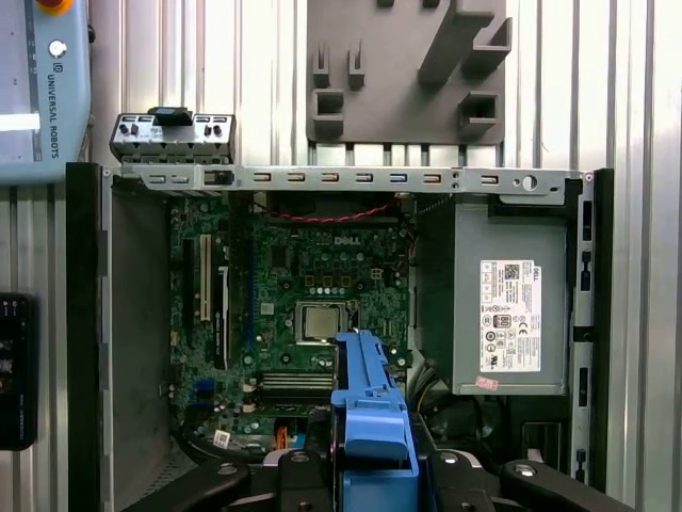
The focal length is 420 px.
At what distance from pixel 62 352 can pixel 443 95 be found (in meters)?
0.489

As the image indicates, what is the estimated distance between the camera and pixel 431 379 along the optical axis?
424 mm

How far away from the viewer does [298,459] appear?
0.108m

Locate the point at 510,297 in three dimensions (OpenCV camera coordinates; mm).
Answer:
(117, 25, 290)

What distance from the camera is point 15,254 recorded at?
44.6 centimetres

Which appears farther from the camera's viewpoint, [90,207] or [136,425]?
[136,425]

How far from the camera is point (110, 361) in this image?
0.280 m

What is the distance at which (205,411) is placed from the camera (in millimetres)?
420

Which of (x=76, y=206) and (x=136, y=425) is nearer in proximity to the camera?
(x=76, y=206)

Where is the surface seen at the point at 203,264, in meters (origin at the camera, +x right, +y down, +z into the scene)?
(-0.137, 0.003, 0.416)

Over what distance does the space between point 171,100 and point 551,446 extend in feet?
1.527

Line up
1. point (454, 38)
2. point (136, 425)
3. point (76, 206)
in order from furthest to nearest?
1. point (136, 425)
2. point (454, 38)
3. point (76, 206)

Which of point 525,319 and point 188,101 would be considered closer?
point 525,319

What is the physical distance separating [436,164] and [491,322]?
8.28 inches

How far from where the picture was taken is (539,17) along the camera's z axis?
0.442 meters

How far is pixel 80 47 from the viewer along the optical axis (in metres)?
0.399

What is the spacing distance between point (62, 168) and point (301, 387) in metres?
0.315

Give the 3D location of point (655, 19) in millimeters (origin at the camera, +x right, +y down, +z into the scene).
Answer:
(333, -256, 443)

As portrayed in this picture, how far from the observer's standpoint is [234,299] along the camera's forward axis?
0.369 m

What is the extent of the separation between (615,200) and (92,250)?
19.34 inches

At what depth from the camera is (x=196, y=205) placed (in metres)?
0.428

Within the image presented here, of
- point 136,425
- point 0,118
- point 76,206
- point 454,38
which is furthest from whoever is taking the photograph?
point 0,118

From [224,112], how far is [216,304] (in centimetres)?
20.9
